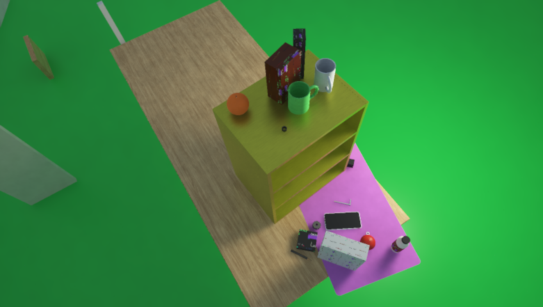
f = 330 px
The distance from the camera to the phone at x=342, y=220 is 4.8 feet.
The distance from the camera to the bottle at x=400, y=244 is 4.3 feet.
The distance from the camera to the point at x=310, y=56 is 4.0 feet.
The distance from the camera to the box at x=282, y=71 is 3.2 feet.
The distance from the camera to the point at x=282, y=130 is 3.5 feet.
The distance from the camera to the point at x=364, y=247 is 3.9 feet.
